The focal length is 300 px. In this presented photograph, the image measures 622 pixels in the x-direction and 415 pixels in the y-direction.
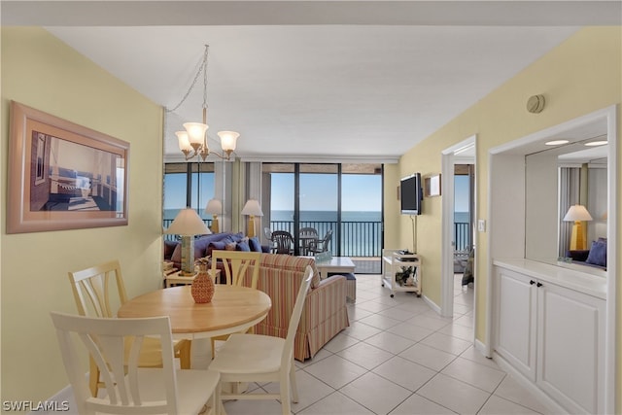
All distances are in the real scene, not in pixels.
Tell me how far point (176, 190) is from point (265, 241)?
307 centimetres

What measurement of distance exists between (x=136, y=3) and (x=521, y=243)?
127 inches

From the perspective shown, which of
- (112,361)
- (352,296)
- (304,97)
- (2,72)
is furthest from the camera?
(352,296)

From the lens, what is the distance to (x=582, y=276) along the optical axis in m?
2.05

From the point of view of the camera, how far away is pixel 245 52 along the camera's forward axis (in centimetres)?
212

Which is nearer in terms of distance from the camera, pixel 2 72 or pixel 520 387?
pixel 2 72

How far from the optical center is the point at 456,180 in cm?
698

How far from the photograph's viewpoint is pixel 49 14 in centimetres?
128

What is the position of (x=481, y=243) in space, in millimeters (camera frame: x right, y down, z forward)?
(1642, 346, 2904)

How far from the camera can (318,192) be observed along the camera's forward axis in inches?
271

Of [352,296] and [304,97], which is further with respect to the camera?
[352,296]

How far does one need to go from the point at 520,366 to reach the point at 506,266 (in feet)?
2.51

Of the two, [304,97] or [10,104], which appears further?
[304,97]

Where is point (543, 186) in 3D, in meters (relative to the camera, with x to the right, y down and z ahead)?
(2.02, -0.19, 2.62)

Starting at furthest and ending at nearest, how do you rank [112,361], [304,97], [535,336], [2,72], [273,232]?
[273,232] > [304,97] > [535,336] > [2,72] > [112,361]

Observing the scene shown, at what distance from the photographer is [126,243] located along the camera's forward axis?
2.76 meters

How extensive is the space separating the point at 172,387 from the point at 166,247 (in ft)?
9.47

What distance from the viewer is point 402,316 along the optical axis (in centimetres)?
388

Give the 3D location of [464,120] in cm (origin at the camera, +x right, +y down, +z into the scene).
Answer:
(168, -96, 330)

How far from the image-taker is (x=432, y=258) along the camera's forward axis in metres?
4.30

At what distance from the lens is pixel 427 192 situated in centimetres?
454

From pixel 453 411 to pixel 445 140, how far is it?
2954 mm

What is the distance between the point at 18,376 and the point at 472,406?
9.36 ft
